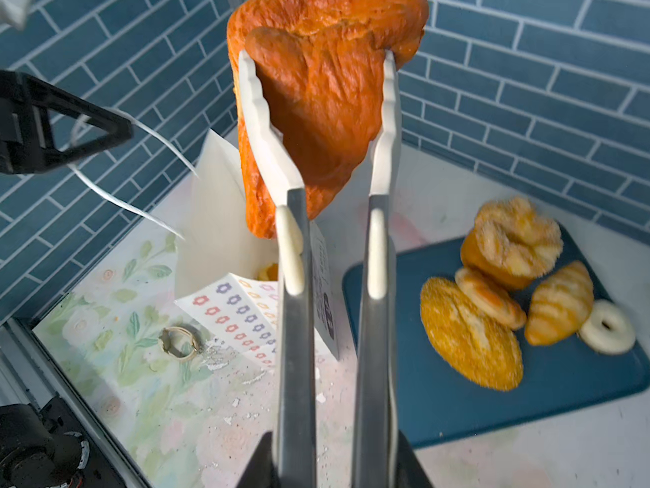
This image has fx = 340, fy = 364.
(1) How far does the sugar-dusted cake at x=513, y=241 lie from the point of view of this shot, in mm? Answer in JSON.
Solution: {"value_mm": 504}
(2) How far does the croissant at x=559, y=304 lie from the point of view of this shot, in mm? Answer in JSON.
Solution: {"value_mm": 462}
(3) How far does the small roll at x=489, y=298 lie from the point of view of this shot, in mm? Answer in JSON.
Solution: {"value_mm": 445}
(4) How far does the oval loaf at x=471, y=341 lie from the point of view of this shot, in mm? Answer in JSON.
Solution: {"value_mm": 454}
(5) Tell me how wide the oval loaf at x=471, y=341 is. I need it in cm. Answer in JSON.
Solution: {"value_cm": 8.1}
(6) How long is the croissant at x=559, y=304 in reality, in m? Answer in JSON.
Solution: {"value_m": 0.113}
